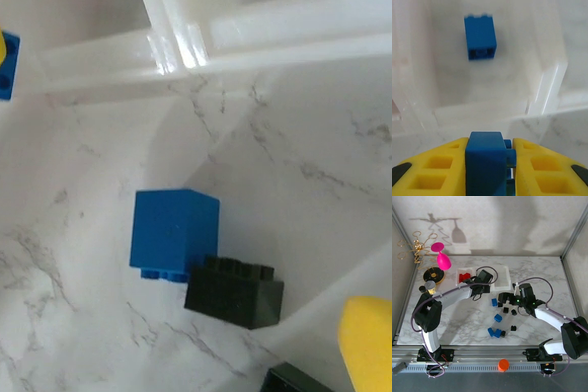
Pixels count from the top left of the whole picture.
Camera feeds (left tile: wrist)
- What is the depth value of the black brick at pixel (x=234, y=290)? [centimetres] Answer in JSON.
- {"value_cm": 15.9}
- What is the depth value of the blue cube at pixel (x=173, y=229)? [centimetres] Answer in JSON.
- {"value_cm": 18.4}
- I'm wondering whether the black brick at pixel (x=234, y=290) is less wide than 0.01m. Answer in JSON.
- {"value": false}
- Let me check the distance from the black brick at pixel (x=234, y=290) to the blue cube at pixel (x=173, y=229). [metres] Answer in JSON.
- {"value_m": 0.039}
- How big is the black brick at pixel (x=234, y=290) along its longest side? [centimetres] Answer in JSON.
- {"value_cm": 4.1}
